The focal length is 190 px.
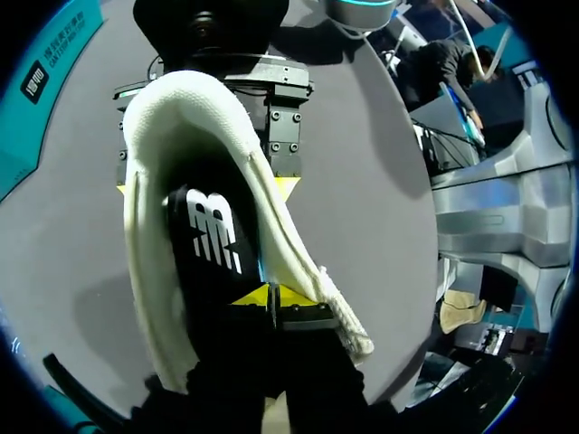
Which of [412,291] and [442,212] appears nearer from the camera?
[412,291]

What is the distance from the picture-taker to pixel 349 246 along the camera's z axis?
0.652 feet

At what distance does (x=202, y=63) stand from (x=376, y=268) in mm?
258

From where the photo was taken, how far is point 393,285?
221 millimetres

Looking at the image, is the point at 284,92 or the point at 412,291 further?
the point at 412,291

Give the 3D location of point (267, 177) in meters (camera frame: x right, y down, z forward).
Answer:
(-0.006, -0.016, 0.076)

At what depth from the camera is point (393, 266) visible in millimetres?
222

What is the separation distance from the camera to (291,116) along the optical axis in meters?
0.111

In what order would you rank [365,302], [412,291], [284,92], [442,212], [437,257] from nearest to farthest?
[284,92]
[365,302]
[412,291]
[437,257]
[442,212]

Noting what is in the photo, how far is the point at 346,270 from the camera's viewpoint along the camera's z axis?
19.5 centimetres

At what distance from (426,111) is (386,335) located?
109.6 centimetres

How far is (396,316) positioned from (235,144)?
0.993 feet

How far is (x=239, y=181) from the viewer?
12.0 centimetres

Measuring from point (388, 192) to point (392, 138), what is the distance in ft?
0.298

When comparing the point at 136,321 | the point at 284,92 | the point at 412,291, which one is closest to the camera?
the point at 284,92

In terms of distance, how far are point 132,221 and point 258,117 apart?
15.6 centimetres

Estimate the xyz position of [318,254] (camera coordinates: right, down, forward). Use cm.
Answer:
(3.6, 3.8, 18.6)

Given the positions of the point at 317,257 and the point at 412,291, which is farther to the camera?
the point at 412,291

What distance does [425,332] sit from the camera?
257 mm

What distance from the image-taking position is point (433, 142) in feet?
2.100

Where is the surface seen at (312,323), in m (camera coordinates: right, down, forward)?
(0.013, 0.046, 0.073)

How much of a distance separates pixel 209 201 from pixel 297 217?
3.54 inches

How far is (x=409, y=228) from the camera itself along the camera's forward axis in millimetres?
237
